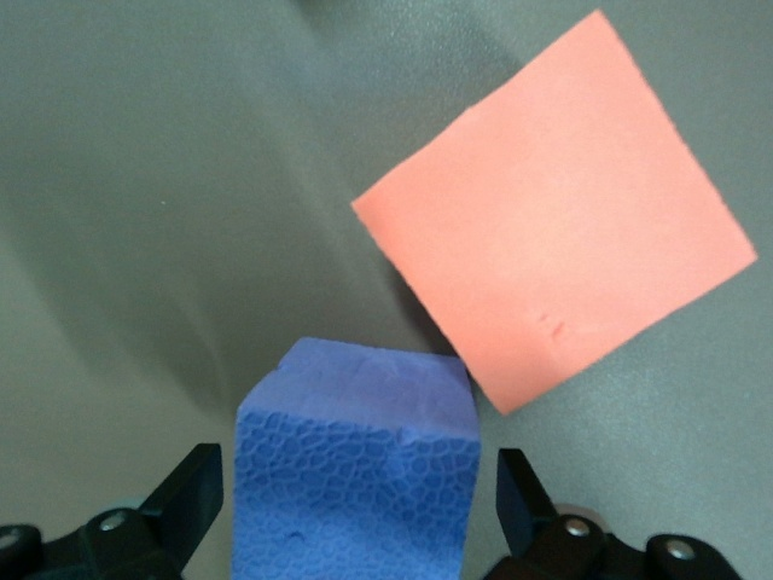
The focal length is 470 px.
- The orange block seen at (559, 220), left or right of the fingertips, and how much?
- right: 4.5 cm
- Work out how far the gripper fingertips are from the bluish block seen at (358, 444).
- 6.1 cm
- Along the gripper frame's vertical axis, how far is the orange block seen at (559, 220) from where the gripper points?
- up: 8.3 cm
